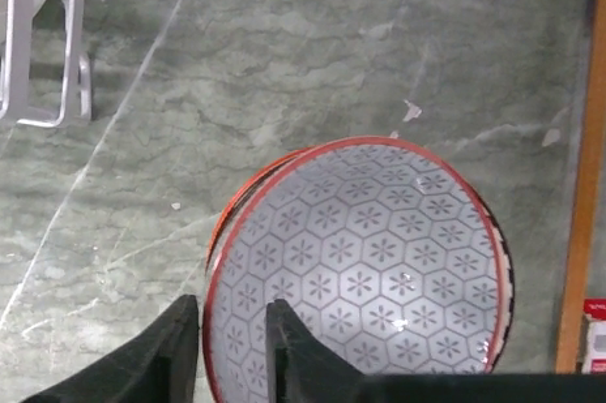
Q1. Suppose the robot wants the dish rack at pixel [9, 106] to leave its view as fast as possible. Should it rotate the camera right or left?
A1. Right.

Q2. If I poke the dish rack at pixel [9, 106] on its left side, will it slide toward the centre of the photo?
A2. Yes.

